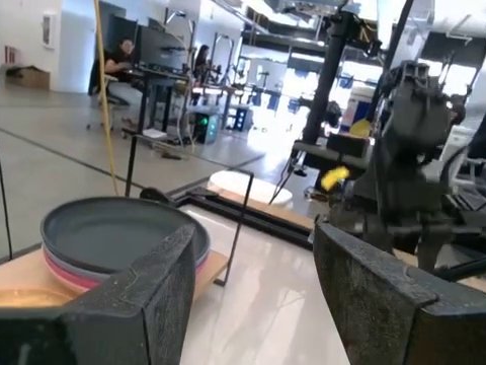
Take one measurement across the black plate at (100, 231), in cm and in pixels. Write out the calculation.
Actual size ≈ 19.9 cm
Opposite edges: (43, 239), (204, 228)
Size in pixels = sqrt((204 - 43)^2 + (239 - 228)^2) = 161 px
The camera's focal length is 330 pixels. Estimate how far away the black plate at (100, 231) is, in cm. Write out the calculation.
Depth = focal length * actual size / size in pixels = 330 * 19.9 / 161 = 40.8 cm
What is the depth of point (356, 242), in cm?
9.0
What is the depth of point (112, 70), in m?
3.939
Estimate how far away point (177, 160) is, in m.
3.846
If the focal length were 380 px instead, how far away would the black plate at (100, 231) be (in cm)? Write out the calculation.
Depth = focal length * actual size / size in pixels = 380 * 19.9 / 161 = 47.0 cm
